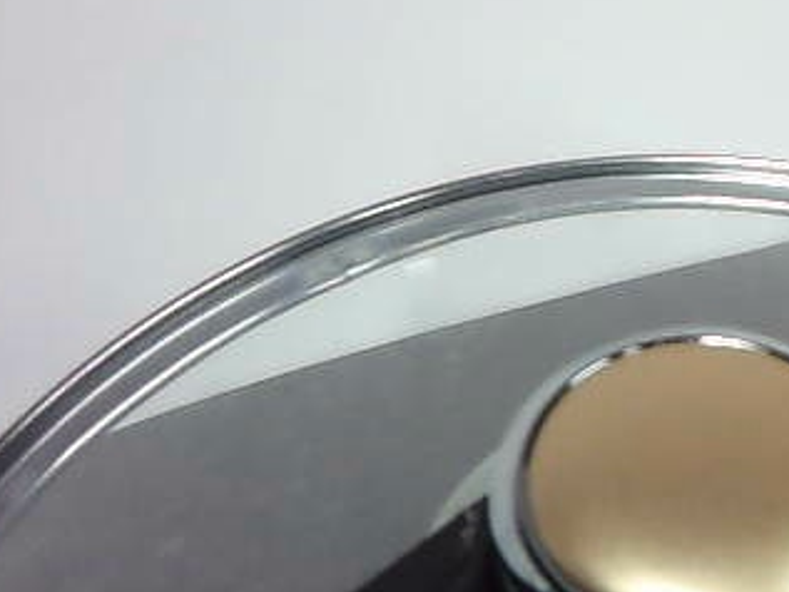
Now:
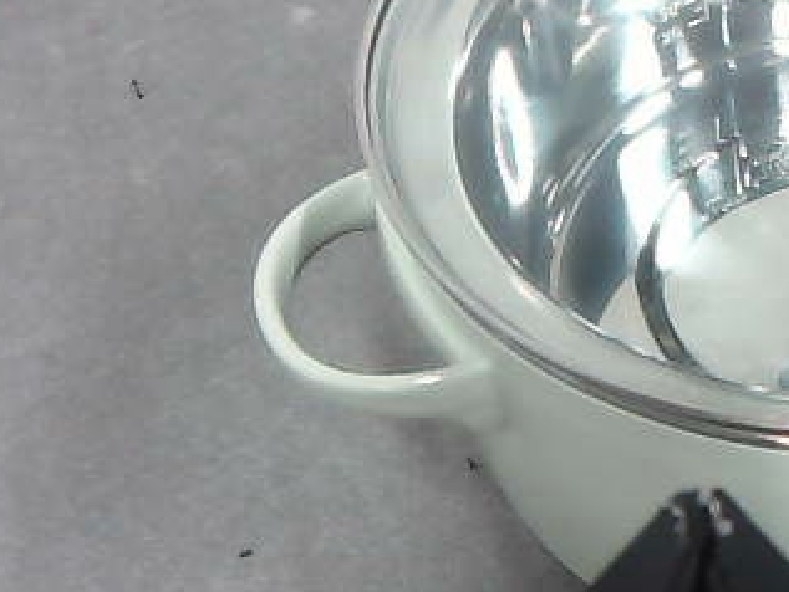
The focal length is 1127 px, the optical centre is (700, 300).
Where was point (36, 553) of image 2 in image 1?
out of view
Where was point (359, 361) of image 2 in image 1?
out of view
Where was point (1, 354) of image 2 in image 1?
out of view
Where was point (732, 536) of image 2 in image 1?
on the gripper
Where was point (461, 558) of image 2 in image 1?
out of view
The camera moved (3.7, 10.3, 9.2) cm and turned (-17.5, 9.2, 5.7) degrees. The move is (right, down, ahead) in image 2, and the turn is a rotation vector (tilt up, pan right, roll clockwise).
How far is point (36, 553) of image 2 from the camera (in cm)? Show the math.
In image 1: out of view, so can't triangulate
Depth by eye ≈ 36.1 cm
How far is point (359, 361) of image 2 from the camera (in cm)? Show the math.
In image 1: out of view, so can't triangulate
Depth by eye ≈ 39.6 cm
